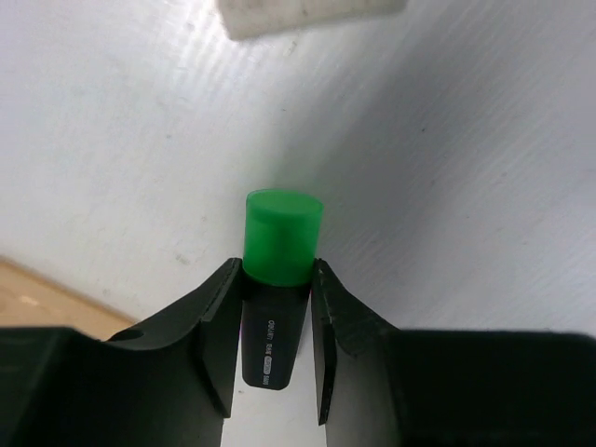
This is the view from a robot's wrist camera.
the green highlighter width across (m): 0.024
